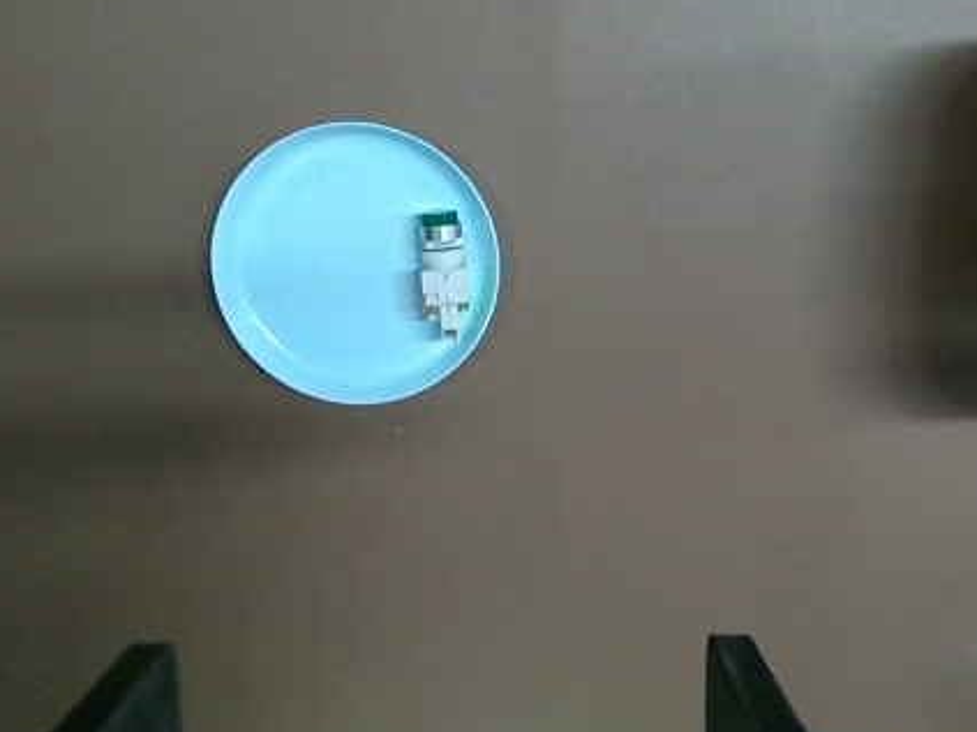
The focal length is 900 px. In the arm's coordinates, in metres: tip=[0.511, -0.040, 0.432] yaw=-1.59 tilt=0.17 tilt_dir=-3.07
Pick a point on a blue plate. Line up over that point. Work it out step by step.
Blue plate: at (315, 248)
Where the gripper would land: (476, 245)
Error right in the picture ≈ -0.105 m
Error up in the picture ≈ 0.001 m
Picture right, in the arm's axes = (cos(yaw), sin(yaw)) = (cos(-1.59), sin(-1.59)) = (-0.019, -1.000)
Picture up, in the arm's axes = (-sin(yaw), cos(yaw)) = (1.000, -0.019)
Move = error right · picture right + error up · picture up = -0.105 · (-0.019, -1.000) + 0.001 · (1.000, -0.019) = (0.003, 0.105) m
Goal = tip + move = (0.511, -0.040) + (0.003, 0.105) = (0.514, 0.065) m
Length of the move = √(0.003² + 0.105²) = 0.105 m
Lined up before moving (within 0.02 m)? 0.105 ≥ 0.02, so no
